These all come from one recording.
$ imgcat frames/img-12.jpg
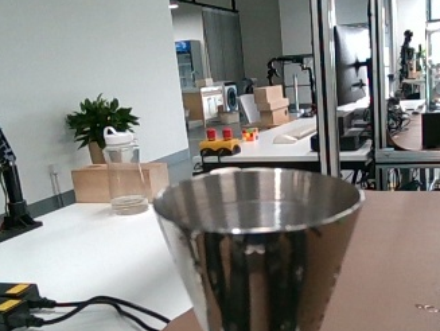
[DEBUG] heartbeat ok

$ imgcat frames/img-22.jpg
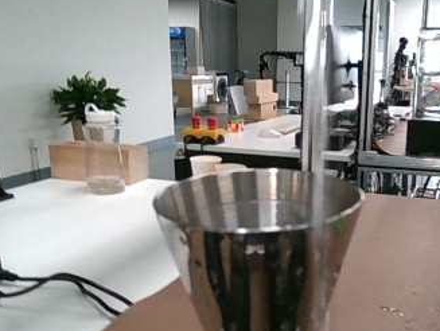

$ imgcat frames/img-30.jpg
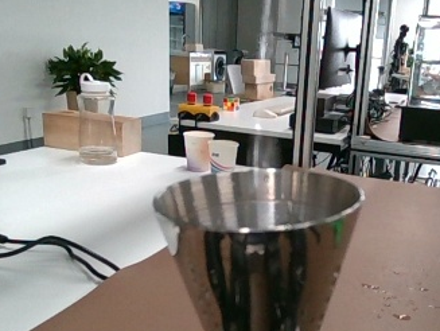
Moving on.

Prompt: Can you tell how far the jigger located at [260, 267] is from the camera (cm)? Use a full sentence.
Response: The distance between the lens and the jigger located at [260, 267] is 10.3 cm.

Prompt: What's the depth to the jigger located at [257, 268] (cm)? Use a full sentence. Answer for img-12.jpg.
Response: In camera coordinates, the jigger located at [257, 268] has a depth of 10.1 cm.

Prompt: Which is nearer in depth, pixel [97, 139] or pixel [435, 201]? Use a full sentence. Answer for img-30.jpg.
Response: Checking pixel [97, 139] against pixel [435, 201], the one with less depth is pixel [435, 201].

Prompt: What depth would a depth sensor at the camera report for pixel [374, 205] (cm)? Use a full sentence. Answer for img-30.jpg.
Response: The picture puts pixel [374, 205] at a depth of 101.2 cm.

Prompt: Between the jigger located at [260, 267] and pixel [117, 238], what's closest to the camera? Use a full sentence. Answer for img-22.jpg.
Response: Checking the jigger located at [260, 267] against pixel [117, 238], the one with less depth is the jigger located at [260, 267].

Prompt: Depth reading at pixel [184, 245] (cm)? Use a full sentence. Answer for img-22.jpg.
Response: The distance between the lens and pixel [184, 245] is 10.7 cm.

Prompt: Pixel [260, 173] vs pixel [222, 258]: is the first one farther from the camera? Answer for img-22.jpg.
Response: yes

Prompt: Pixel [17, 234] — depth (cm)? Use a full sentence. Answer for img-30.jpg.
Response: Along the camera's viewing axis, pixel [17, 234] is 83.7 cm out.

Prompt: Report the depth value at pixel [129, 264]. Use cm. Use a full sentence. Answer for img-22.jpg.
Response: Pixel [129, 264] sits 83.6 cm from the camera.

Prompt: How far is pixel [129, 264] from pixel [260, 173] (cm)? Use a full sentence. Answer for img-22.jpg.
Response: The estimated distance from pixel [260, 173] to pixel [129, 264] is 72.8 cm.

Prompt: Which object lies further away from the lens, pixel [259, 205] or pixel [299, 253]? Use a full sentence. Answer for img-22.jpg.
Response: Given pixel [259, 205] and pixel [299, 253], the farther one from the lens is pixel [259, 205].

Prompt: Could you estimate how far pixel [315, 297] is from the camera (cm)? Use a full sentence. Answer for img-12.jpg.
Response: The depth at pixel [315, 297] is 10.7 cm.

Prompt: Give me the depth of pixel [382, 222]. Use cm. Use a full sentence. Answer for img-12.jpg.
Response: Pixel [382, 222] sits 98.4 cm from the camera.

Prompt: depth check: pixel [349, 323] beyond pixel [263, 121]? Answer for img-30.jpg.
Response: no

